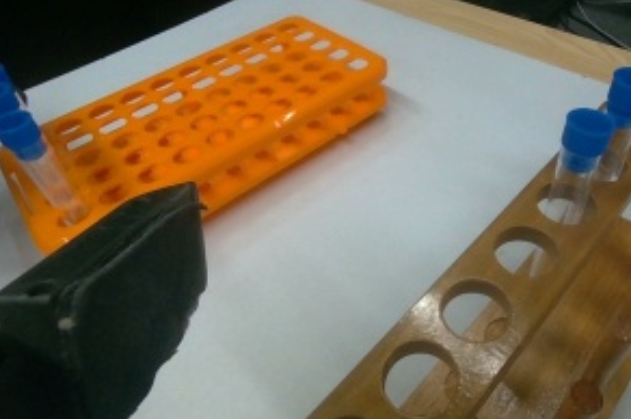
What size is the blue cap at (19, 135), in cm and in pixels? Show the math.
Physical size ≈ 2.3 cm
Edges: (6, 114), (35, 159)
Apparent size = √((35 - 6)² + (159 - 114)²) = 54 px
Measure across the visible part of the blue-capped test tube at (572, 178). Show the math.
Physical size ≈ 4.4 cm
Edges: (560, 220), (593, 111)
Apparent size = √((593 - 560)² + (220 - 111)²) = 114 px
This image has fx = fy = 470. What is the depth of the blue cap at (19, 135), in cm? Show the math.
Distance = focal length × physical size / apparent size = 470 × 2.3 / 54 = 20.0 cm
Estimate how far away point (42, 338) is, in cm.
5.4
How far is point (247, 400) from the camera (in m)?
0.223
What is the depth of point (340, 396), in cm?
13.8
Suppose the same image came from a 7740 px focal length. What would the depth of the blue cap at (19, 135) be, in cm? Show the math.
Distance = focal length × physical size / apparent size = 7740 × 2.3 / 54 = 329.7 cm
